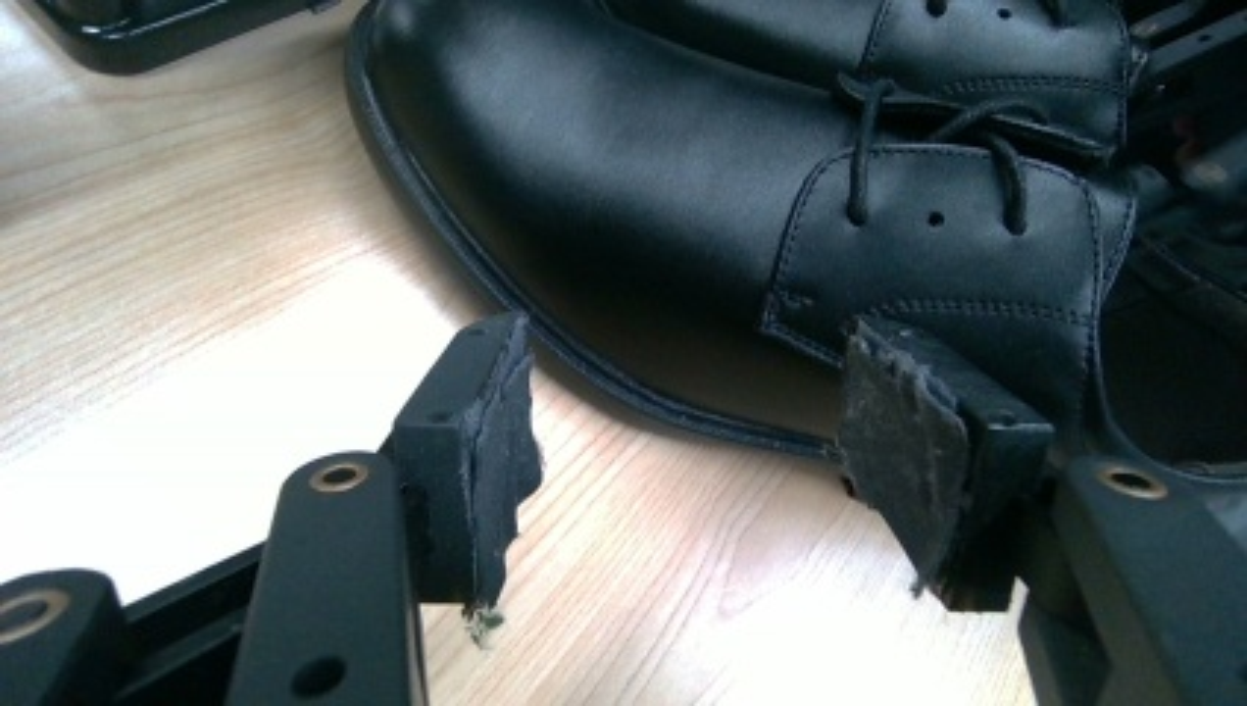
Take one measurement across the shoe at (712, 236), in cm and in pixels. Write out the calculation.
True span ≈ 18.5 cm
Edges: (368, 145), (1096, 338)
Apparent span = sqrt((1096 - 368)^2 + (338 - 145)^2) = 753 px
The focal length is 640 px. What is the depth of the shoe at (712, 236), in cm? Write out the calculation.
Distance = focal length * true span / apparent span = 640 * 18.5 / 753 = 15.7 cm
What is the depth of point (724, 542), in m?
0.195
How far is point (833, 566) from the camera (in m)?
0.206
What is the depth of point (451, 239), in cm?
17.5
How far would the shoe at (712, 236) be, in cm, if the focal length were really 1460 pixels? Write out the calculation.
Distance = focal length * true span / apparent span = 1460 * 18.5 / 753 = 35.9 cm
